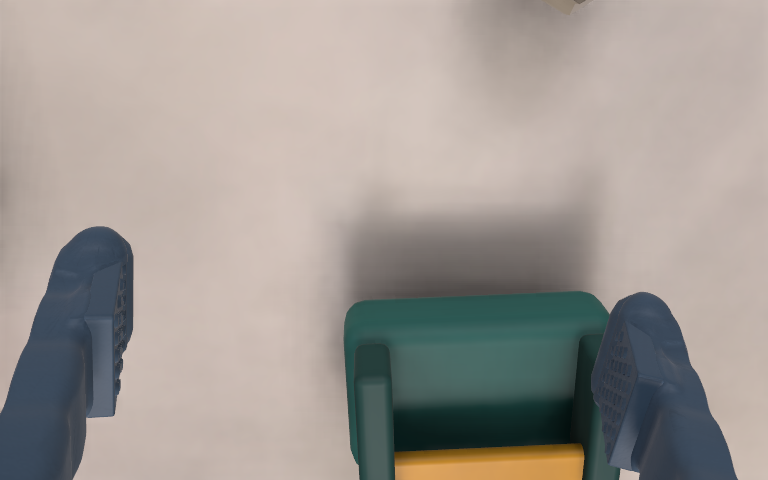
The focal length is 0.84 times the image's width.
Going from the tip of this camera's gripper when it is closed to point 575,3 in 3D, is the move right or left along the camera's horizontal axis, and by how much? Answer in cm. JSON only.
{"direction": "right", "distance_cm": 7.1}

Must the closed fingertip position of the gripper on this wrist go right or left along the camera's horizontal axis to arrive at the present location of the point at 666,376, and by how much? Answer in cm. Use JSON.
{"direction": "right", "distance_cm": 6.4}

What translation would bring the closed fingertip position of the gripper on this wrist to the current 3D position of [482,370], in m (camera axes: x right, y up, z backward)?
(0.046, -0.037, -0.105)

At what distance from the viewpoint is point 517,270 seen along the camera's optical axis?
321 mm

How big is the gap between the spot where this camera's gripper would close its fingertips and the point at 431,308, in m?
0.114

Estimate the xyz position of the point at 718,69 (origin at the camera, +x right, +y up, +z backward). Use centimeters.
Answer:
(14.9, 7.6, -28.7)

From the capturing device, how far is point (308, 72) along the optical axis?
28.2cm

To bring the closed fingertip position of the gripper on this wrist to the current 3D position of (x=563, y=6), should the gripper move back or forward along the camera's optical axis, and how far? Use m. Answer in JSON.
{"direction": "forward", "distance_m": 0.057}

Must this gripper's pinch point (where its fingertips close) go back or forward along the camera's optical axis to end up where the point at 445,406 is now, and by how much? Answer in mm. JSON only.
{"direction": "forward", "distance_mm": 112}

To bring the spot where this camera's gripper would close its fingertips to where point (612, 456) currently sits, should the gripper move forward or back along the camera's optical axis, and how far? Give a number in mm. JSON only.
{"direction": "back", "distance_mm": 28}

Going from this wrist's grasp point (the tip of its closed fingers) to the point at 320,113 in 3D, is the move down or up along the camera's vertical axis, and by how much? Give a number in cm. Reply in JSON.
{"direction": "up", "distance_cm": 7.6}

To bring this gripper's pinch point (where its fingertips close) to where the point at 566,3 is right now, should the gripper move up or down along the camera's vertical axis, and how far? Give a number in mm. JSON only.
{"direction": "up", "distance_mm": 104}

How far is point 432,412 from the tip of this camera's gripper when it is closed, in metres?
0.129

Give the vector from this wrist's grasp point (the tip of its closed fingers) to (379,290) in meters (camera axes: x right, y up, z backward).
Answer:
(0.001, -0.006, -0.148)

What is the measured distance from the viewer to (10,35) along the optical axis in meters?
0.273

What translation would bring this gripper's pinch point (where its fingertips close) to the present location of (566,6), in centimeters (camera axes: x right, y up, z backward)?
(6.9, 10.4, -5.7)

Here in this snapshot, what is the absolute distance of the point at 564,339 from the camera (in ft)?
0.907
